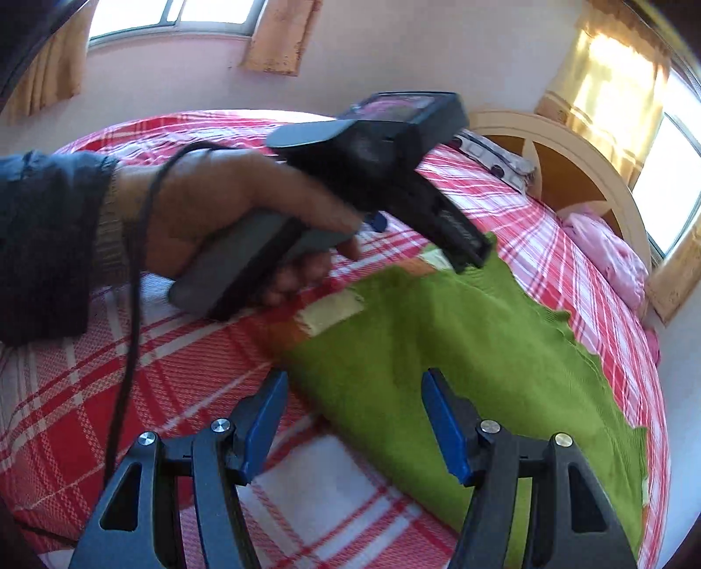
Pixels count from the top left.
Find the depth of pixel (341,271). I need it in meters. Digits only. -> 0.199
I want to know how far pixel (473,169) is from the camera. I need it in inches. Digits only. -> 35.3
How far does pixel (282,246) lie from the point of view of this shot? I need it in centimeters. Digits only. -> 12.1
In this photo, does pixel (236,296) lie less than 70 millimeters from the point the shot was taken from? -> No
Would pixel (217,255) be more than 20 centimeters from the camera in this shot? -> No
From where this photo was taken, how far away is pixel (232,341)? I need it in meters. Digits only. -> 0.127
